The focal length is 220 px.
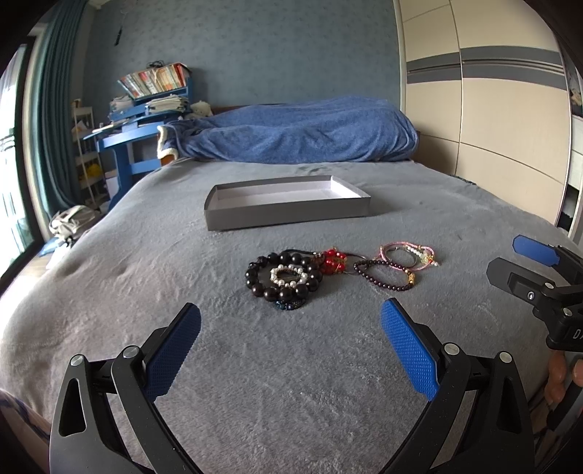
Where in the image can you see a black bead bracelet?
(282, 278)

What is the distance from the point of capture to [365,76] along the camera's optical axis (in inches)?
61.41

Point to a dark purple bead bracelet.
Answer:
(386, 274)

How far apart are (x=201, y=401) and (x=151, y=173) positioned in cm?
83.7

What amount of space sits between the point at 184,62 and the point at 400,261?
211.7cm

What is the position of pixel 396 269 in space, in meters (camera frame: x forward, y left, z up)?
(0.256, -0.130, -0.035)

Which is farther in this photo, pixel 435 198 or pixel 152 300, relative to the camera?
pixel 435 198

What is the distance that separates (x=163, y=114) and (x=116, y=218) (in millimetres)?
1092

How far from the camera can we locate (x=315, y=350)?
0.16 meters

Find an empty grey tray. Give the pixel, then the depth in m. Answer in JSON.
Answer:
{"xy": [288, 215], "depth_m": 0.366}

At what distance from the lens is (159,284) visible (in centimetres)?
23.2

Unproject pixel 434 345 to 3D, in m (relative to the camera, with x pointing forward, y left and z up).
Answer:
(0.067, -0.055, -0.040)

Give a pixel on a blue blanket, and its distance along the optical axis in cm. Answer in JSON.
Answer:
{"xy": [295, 133], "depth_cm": 103.5}

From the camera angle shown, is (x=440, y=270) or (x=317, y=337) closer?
(x=317, y=337)

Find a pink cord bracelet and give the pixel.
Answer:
[408,254]

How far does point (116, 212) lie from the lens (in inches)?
17.38

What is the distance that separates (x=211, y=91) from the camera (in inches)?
58.23

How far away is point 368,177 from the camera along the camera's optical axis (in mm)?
707

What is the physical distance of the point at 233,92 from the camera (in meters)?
1.52

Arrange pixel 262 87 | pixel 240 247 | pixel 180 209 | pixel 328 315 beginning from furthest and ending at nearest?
pixel 262 87 → pixel 180 209 → pixel 240 247 → pixel 328 315

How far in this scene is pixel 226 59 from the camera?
1.35 meters

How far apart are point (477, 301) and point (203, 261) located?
1.131 feet
